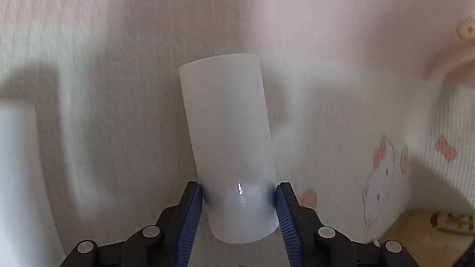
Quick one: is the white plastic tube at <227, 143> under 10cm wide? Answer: Yes.
